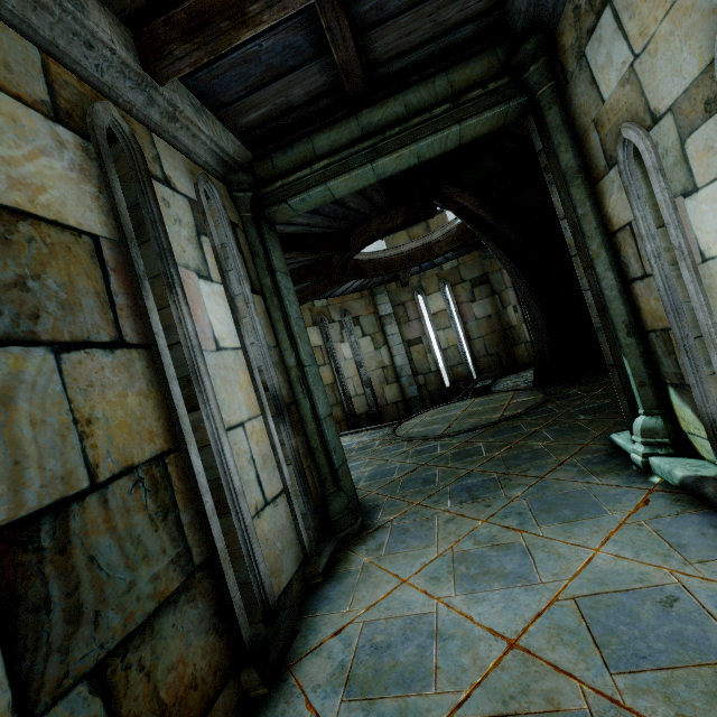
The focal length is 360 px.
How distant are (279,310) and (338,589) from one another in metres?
2.62

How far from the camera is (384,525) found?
368 centimetres

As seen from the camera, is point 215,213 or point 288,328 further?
point 288,328

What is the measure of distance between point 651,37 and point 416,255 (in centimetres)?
762

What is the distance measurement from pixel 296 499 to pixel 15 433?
7.50 feet

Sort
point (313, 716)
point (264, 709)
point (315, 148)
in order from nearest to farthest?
point (313, 716)
point (264, 709)
point (315, 148)

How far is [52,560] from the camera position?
1.33 metres

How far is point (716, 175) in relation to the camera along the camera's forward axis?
1.94 meters

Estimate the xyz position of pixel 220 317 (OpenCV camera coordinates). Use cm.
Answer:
(-111, -33, 288)

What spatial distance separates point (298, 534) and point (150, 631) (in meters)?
1.48

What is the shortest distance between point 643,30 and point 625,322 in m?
2.03

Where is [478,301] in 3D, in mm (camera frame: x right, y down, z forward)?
(3937, -1849, 11719)

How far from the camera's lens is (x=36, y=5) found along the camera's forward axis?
6.38 feet

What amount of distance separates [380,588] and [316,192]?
3.81 m

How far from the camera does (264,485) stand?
2.77 metres

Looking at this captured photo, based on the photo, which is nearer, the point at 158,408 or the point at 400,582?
the point at 158,408

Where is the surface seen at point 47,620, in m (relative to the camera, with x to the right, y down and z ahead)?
(-1.10, 0.93, 1.27)

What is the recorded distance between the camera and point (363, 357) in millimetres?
12078

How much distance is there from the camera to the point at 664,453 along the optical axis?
9.95 ft

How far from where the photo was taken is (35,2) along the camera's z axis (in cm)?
193

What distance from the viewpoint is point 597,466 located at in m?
3.54

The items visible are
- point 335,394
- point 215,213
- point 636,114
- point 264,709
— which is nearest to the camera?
point 264,709

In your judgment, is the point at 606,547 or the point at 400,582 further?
the point at 400,582
